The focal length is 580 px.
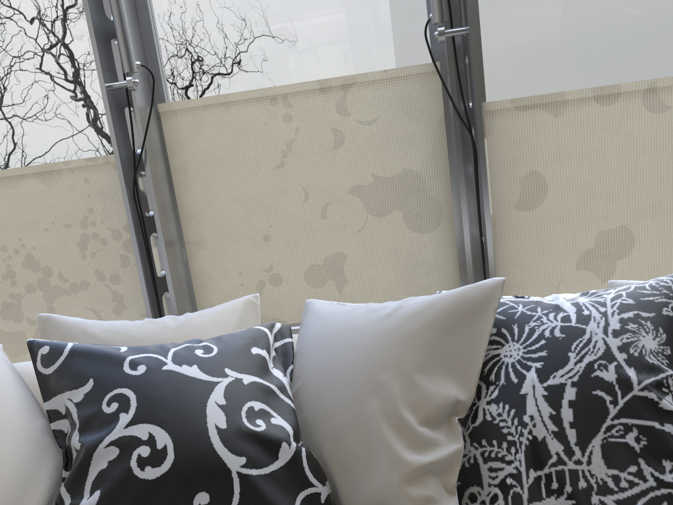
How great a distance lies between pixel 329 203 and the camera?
2715 millimetres

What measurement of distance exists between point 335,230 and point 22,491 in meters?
1.91

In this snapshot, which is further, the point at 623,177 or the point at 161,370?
the point at 623,177

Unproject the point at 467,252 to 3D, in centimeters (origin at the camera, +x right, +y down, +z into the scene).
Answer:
(57, 0, 254)

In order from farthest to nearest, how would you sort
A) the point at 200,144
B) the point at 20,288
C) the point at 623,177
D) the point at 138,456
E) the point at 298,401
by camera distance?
the point at 20,288
the point at 200,144
the point at 623,177
the point at 298,401
the point at 138,456

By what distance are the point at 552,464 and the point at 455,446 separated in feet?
0.57

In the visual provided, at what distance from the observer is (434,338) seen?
121cm

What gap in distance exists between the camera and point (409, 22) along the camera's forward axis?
2.57 m

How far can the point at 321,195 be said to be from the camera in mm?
2713

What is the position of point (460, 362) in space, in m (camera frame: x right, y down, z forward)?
(0.25, 0.22, 1.19)

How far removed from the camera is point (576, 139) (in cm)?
252

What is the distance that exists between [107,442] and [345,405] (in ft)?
1.47

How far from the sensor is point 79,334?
147 centimetres

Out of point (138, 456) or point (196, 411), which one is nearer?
point (138, 456)

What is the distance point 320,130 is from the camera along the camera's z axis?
8.68 feet

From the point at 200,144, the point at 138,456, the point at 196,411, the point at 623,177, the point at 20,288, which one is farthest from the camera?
the point at 20,288

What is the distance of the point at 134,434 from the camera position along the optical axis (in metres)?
1.03

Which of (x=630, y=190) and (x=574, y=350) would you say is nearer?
(x=574, y=350)

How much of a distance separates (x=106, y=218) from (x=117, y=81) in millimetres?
671

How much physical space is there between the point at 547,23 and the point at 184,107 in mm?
1644

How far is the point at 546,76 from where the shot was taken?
2545 mm

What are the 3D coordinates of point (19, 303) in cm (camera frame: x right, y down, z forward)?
(-164, 27, 303)

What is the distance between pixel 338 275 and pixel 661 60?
1.68 meters
